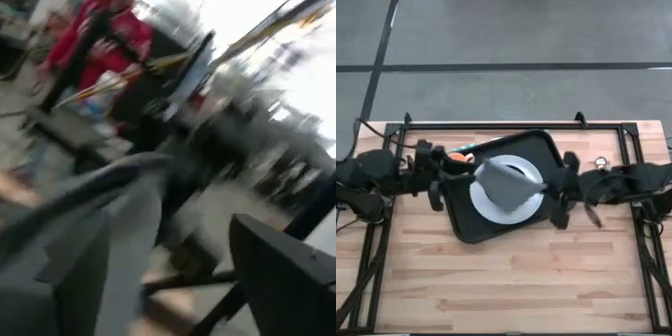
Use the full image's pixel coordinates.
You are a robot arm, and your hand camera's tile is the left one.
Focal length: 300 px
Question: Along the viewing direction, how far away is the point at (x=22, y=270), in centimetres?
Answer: roughly 6.0 cm

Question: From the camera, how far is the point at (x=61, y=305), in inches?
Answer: roughly 2.3 in

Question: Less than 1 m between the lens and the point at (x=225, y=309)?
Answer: yes

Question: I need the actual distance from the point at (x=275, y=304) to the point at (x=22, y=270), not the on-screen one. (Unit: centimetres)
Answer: roughly 6.1 cm

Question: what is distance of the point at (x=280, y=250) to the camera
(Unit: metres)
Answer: roughly 0.076 m

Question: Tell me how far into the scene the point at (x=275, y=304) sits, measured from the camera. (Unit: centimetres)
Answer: roughly 7.8 cm

